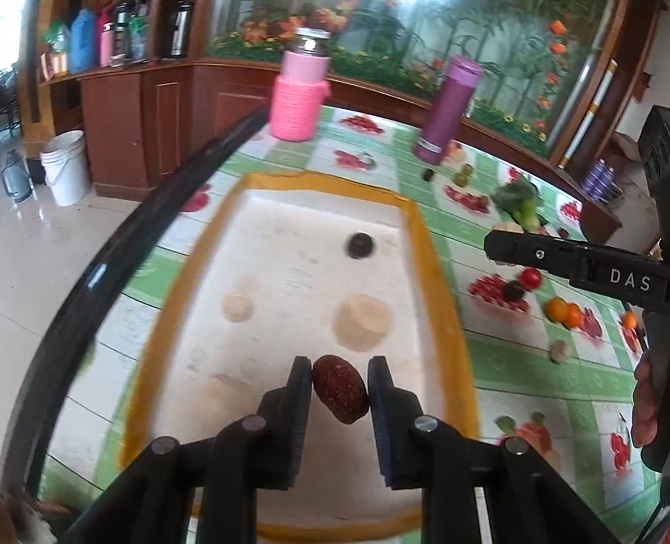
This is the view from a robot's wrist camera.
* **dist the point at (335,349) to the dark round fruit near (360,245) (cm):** 10.6
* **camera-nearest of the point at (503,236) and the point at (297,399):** point at (297,399)
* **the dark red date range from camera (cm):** 10.4
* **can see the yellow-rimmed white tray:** YES
